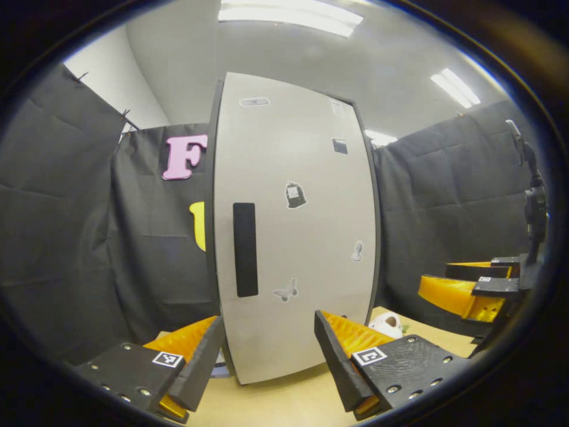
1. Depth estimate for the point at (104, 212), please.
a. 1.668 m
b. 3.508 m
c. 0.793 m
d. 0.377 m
c.
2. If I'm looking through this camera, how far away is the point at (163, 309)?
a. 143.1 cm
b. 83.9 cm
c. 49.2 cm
b.
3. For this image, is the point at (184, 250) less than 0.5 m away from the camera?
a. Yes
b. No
b.
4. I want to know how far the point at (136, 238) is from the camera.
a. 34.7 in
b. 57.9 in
a.
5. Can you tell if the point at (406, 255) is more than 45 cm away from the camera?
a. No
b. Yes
b.
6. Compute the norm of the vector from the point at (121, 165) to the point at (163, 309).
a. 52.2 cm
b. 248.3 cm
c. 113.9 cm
c.
